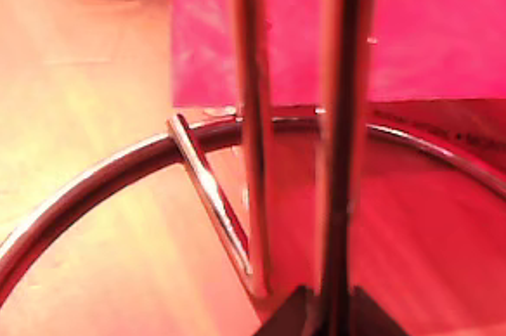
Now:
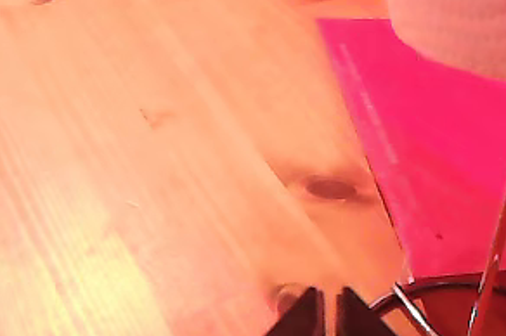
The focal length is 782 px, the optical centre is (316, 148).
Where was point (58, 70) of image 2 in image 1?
out of view
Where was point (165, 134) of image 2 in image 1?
out of view
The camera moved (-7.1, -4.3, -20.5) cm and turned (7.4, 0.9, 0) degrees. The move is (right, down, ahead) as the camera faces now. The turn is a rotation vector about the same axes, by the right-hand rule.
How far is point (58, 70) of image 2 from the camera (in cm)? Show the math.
In image 1: out of view, so can't triangulate
Estimated depth ~ 51.6 cm
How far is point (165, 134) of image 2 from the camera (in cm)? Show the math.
In image 1: out of view, so can't triangulate
Estimated depth ~ 47.1 cm
